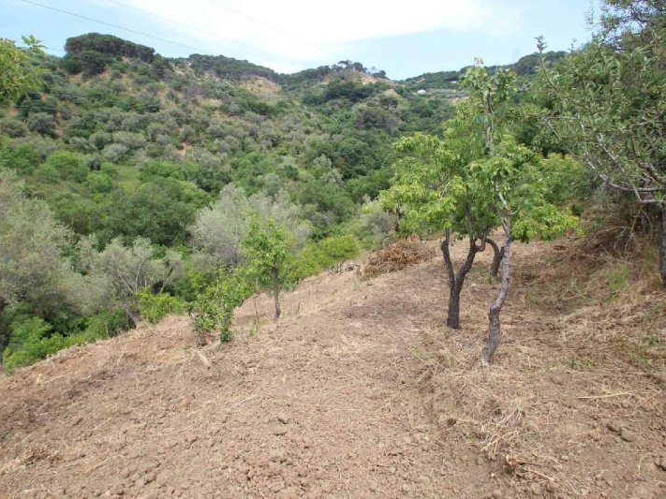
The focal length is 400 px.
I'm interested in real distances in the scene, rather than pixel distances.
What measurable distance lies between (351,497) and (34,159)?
4021cm

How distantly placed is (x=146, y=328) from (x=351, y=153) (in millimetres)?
40457

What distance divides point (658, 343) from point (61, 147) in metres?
45.7

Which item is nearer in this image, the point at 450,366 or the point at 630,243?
the point at 450,366

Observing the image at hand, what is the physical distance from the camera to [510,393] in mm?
3858

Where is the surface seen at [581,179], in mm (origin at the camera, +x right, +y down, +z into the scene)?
(4490, -1276, 7453)

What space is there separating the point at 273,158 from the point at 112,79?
28666 millimetres

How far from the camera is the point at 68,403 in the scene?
207 inches

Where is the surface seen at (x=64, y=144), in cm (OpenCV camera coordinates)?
(-2628, -1026, 3867)

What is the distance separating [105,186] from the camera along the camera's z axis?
33.3 meters

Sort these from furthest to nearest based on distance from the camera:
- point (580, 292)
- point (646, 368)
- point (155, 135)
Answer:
point (155, 135) > point (580, 292) > point (646, 368)

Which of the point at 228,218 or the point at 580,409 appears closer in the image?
the point at 580,409

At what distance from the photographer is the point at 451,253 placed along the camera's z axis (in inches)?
486

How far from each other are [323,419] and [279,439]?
0.49 m

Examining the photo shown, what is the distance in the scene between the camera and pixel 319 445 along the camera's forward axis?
3.56m

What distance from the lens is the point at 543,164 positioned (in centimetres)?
747

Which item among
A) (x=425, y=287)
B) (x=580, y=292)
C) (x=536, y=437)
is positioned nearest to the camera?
(x=536, y=437)

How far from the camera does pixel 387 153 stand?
47831 millimetres

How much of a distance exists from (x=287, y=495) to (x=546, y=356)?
3.34 m

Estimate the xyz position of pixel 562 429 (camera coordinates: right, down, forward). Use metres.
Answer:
(1.86, 1.46, 3.33)

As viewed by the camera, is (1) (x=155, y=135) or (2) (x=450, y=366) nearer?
(2) (x=450, y=366)

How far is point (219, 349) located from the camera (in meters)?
6.49

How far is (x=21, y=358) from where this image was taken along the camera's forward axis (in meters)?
11.7
